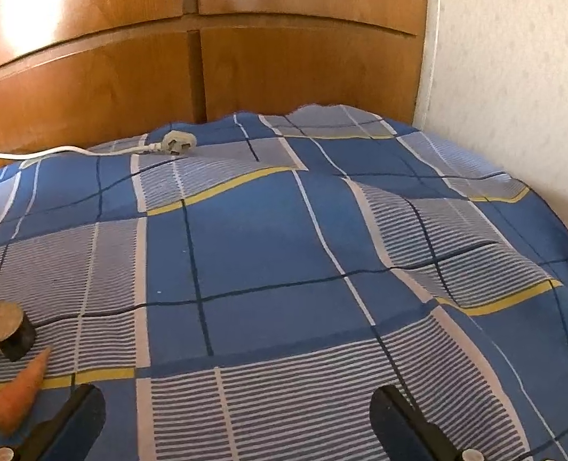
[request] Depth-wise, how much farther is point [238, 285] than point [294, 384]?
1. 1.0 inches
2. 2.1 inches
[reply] 2.
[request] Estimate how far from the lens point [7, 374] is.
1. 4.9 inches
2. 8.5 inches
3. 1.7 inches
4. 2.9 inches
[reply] 1.
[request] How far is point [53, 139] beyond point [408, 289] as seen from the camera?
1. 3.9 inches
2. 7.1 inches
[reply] 2.
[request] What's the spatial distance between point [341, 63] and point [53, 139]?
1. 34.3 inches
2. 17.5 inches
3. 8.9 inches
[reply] 2.
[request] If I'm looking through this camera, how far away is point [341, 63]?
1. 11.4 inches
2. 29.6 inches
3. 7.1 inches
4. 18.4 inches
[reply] 4.
